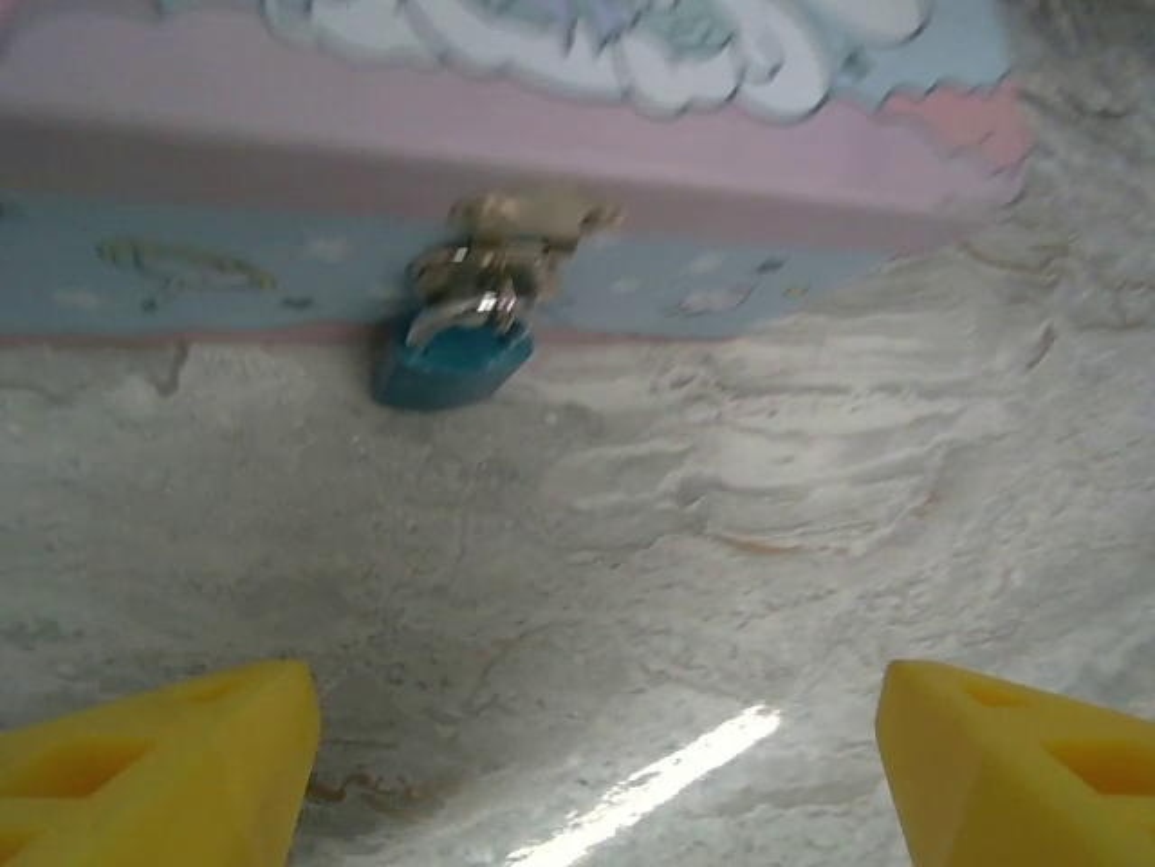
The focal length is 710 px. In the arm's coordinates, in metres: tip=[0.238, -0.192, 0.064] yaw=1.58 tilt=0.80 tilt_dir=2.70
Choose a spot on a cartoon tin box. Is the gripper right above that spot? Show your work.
Cartoon tin box: pixel (255, 170)
Spot straight below the gripper: (488, 674)
Offset right in the image ≈ -0.047 m
Offset up in the image ≈ 0.055 m
Image right, in the arm's axes = (cos(yaw), sin(yaw)) = (cos(1.58), sin(1.58)) = (-0.009, 1.000)
Image up, in the arm's axes = (-sin(yaw), cos(yaw)) = (-1.000, -0.009)
Move = offset right × image right + offset up × image up = -0.047 × (-0.009, 1.000) + 0.055 × (-1.000, -0.009) = (-0.055, -0.047) m
Target = tip + move = (0.238, -0.192) + (-0.055, -0.047) = (0.183, -0.239) m
Length of the move = √((-0.055)² + (-0.047)²) = 0.072 m
Lined up (within 0.02 m)? 0.072 ≥ 0.02, so no
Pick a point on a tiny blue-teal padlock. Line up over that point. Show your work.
Tiny blue-teal padlock: pixel (452, 371)
Spot straight below the gripper: (488, 674)
Offset right in the image ≈ -0.016 m
Offset up in the image ≈ 0.052 m
Image right, in the arm's axes = (cos(yaw), sin(yaw)) = (cos(1.58), sin(1.58)) = (-0.009, 1.000)
Image up, in the arm's axes = (-sin(yaw), cos(yaw)) = (-1.000, -0.009)
Move = offset right × image right + offset up × image up = -0.016 × (-0.009, 1.000) + 0.052 × (-1.000, -0.009) = (-0.052, -0.016) m
Target = tip + move = (0.238, -0.192) + (-0.052, -0.016) = (0.186, -0.208) m
Length of the move = √((-0.052)² + (-0.016)²) = 0.054 m
Already lined up (within 0.02 m)? 0.054 ≥ 0.02, so no
